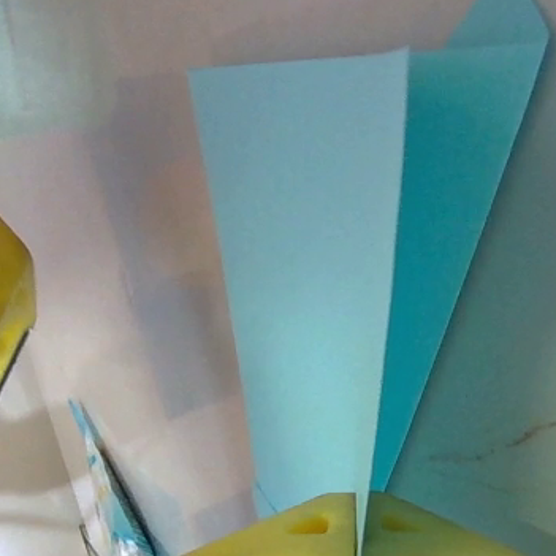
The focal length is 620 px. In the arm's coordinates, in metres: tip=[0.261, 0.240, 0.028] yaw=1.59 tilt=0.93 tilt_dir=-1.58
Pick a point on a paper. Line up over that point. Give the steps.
Paper: pixel (357, 167)
Spot straight below the gripper: (443, 478)
Error right in the picture ≈ -0.021 m
Error up in the picture ≈ 0.048 m
Picture right, in the arm's axes = (cos(yaw), sin(yaw)) = (cos(1.59), sin(1.59)) = (-0.019, 1.000)
Picture up, in the arm's axes = (-sin(yaw), cos(yaw)) = (-1.000, -0.019)
Move = error right × picture right + error up × picture up = -0.021 × (-0.019, 1.000) + 0.048 × (-1.000, -0.019) = (-0.048, -0.022) m
Goal = tip + move = (0.261, 0.240) + (-0.048, -0.022) = (0.213, 0.218) m
Length of the move = √((-0.048)² + (-0.022)²) = 0.053 m
Lined up to begin with (within 0.02 m)? 0.053 ≥ 0.02, so no
